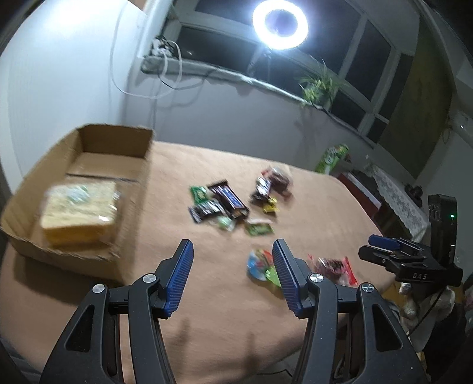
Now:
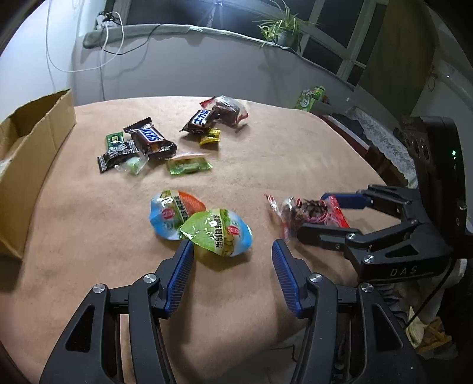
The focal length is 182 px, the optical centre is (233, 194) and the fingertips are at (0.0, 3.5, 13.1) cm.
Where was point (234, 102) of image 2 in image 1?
[284, 173]
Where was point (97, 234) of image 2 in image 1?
[207, 272]
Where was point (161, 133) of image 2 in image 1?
[240, 198]
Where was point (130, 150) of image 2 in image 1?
[218, 209]
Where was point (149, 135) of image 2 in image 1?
[232, 199]
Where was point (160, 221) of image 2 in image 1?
[255, 268]
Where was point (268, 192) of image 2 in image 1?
[309, 252]
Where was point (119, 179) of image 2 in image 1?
[213, 231]
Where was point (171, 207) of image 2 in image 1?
[262, 260]
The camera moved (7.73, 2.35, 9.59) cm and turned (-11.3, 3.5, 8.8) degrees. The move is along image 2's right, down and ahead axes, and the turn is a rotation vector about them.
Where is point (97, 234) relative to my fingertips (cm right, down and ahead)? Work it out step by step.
Same point in image 1: (207, 272)
Lens distortion: too large to triangulate
Estimated depth ≈ 11.3 cm
Right of the camera ≈ -10.9 cm
Down from the camera ≈ 3.2 cm
From the fingertips = (right, down, depth) − fingertips = (-10.9, 3.2, 11.3) − (0.0, 3.5, 13.1) = (-10.9, -0.3, -1.8) cm
Between the fingers? no
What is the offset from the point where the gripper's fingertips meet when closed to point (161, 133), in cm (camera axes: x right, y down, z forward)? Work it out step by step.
Same point in image 1: (240, 198)
Lens distortion: too large to triangulate
Estimated depth ≈ 22.8 cm
Right of the camera ≈ -10.0 cm
Down from the camera ≈ -8.6 cm
From the fingertips = (right, down, depth) − fingertips = (-10.0, -8.6, 22.8) − (0.0, 3.5, 13.1) = (-10.0, -12.1, 9.7) cm
Between the fingers? no
